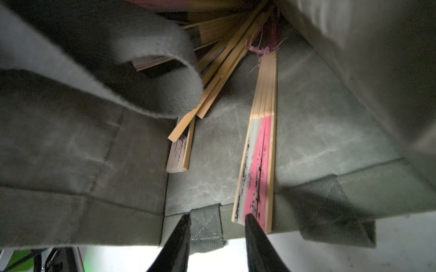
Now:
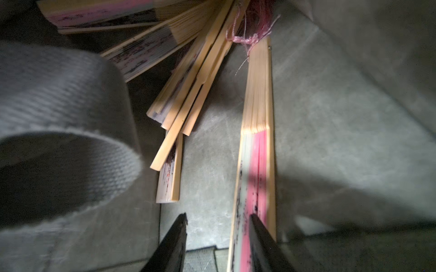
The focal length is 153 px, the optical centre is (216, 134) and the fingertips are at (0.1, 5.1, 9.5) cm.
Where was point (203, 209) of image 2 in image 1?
[210, 176]
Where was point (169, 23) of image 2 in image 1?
[199, 25]
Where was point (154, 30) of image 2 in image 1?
[187, 28]
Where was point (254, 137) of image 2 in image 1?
[261, 120]
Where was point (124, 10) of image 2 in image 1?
[165, 7]
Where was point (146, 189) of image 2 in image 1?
[159, 157]
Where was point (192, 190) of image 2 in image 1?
[201, 162]
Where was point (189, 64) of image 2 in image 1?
[210, 61]
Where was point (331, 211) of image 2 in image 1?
[315, 166]
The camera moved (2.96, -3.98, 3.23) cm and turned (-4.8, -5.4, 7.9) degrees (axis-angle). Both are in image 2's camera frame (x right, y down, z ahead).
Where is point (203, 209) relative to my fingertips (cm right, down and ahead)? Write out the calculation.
Match in image 1: (210, 176)
Lens distortion: small
Corrected for the turn = (210, 176) rotated by (4.8, 5.4, -7.9) degrees = (229, 162)
Disparity in y = 162 − 209 = -47 px
Pixels from centre = 162 − 134 = 28 px
Depth = (focal length × move down − pixels from centre × move ahead) / disparity = (153 × (-3.98) − 28 × 3.23) / (-47) = (-608.94 − 90.44) / (-47) = -699.38 / (-47) = 14.9 cm
Right of the camera ≈ -1.3 cm
Down from the camera ≈ 6.8 cm
From the fingertips = (right, down, depth) − fingertips = (-1.3, 6.8, 14.9) − (0.1, 5.1, 9.5) = (-1.4, 1.7, 5.4) cm
If I closed now, would that point be between the fingertips? no
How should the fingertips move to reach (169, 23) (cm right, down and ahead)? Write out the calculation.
Match in image 1: (199, 25)
Lens distortion: small, but non-square pixels can throw off triangulation
Estimated depth ≈ 18.4 cm
Right of the camera ≈ -5.7 cm
Down from the camera ≈ -12.5 cm
From the fingertips = (right, down, depth) − fingertips = (-5.7, -12.5, 18.4) − (0.1, 5.1, 9.5) = (-5.8, -17.6, 8.9) cm
If I closed now, would that point be between the fingertips? no
